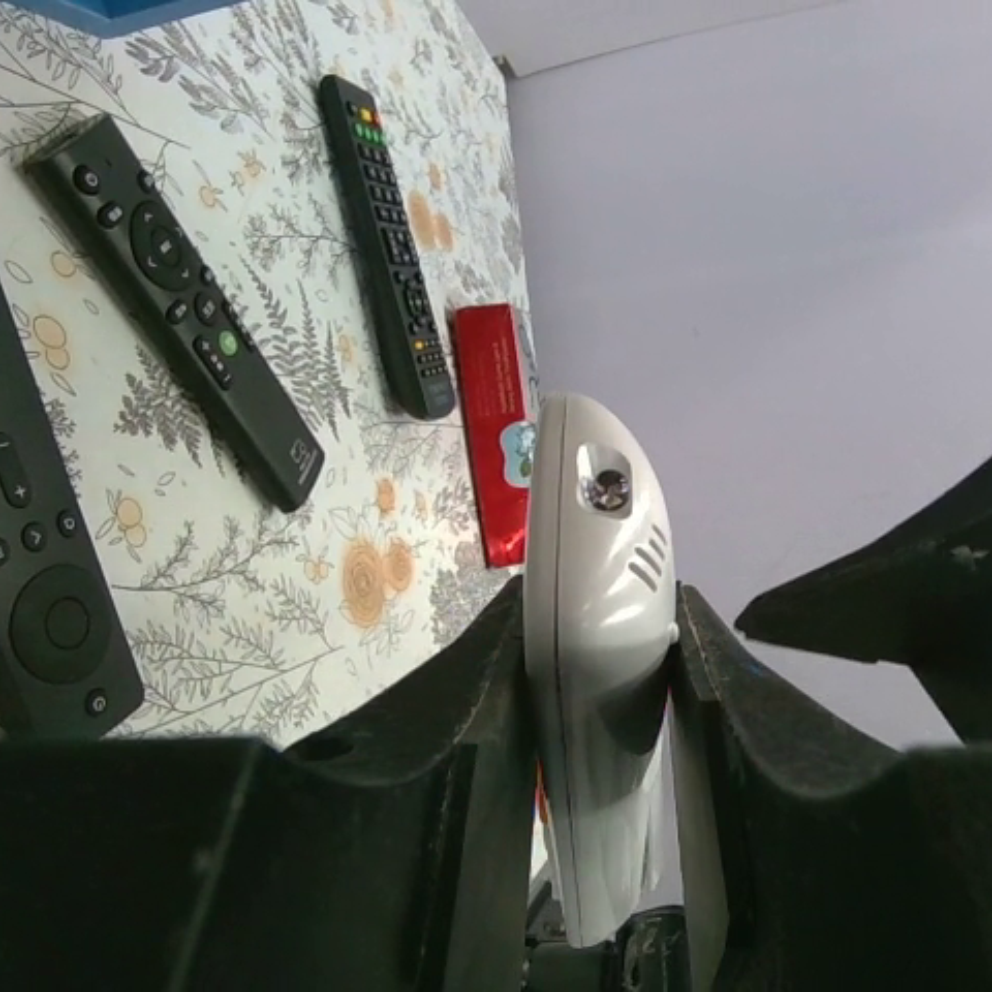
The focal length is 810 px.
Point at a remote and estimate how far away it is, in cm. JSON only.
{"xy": [89, 174], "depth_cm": 24.5}
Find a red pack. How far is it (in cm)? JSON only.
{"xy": [494, 360], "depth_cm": 56.4}
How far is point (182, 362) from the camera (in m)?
0.286
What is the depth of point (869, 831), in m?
0.041
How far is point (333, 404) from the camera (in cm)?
40.0
